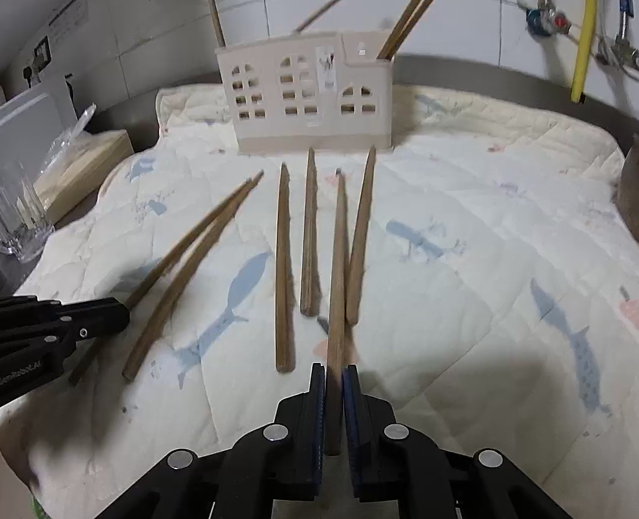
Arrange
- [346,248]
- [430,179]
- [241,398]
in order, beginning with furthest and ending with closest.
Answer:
[430,179] > [346,248] > [241,398]

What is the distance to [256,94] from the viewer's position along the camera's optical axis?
1.010 ft

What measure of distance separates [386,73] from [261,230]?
20.6cm

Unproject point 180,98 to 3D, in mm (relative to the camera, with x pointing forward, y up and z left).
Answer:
(420, 271, 227)

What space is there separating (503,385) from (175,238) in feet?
0.832

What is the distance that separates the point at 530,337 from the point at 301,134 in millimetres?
300

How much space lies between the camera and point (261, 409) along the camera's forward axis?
0.123m

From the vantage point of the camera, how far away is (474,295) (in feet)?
0.524

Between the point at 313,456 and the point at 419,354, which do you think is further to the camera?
the point at 419,354

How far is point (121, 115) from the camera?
48.6 centimetres

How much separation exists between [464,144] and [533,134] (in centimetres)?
11.3

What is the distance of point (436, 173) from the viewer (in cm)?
28.1

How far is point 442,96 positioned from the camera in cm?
34.7

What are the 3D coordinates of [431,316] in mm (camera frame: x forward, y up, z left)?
(153, -29, -59)

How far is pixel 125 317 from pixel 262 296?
0.095 metres

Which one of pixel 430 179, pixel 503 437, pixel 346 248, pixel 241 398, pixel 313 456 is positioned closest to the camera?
pixel 313 456

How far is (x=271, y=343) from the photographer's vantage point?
150 millimetres

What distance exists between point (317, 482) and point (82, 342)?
0.197 meters

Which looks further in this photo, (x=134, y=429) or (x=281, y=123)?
(x=281, y=123)

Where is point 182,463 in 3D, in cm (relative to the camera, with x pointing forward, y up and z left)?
(5.6, -4.7, 3.4)

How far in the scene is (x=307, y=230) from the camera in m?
0.218

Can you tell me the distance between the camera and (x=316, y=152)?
1.112 feet

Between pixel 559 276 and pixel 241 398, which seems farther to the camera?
pixel 559 276
